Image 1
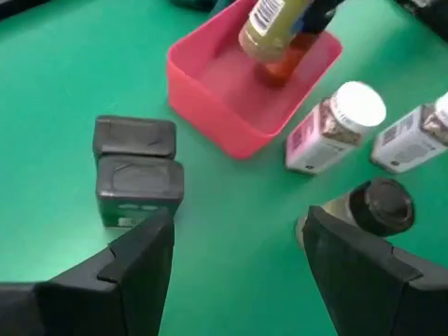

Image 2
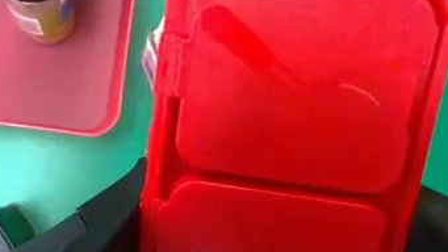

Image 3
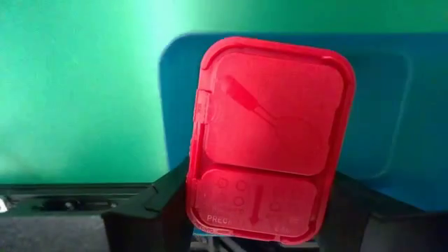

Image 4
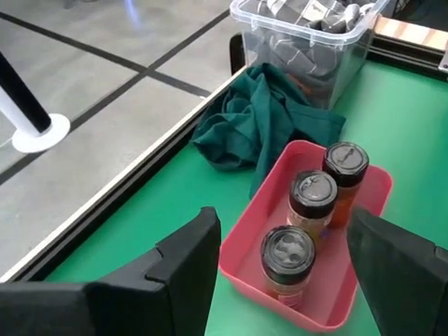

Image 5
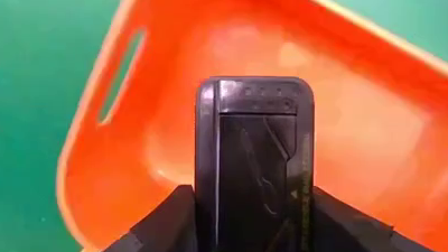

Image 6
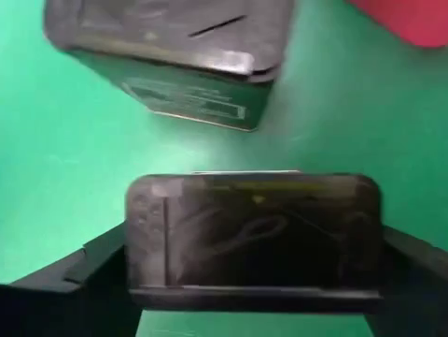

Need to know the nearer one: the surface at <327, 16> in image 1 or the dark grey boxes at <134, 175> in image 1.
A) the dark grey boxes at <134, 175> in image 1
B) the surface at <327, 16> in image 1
A
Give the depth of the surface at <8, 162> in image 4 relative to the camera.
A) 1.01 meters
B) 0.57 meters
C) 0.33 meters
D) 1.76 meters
D
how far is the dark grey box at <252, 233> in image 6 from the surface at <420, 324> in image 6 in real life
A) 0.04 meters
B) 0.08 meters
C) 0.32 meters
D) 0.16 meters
A
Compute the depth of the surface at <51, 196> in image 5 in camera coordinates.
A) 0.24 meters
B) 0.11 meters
A
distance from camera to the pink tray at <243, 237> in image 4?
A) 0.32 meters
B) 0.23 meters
A
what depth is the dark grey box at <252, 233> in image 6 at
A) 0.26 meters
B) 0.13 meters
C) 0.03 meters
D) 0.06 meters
D
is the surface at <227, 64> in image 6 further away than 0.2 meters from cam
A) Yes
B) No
B
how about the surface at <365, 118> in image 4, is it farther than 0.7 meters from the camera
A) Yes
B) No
B
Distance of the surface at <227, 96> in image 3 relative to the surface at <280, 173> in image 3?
0.03 meters
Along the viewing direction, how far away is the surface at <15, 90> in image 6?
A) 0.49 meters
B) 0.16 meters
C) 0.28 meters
B
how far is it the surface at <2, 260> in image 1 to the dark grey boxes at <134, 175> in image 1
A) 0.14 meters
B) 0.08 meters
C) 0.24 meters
A
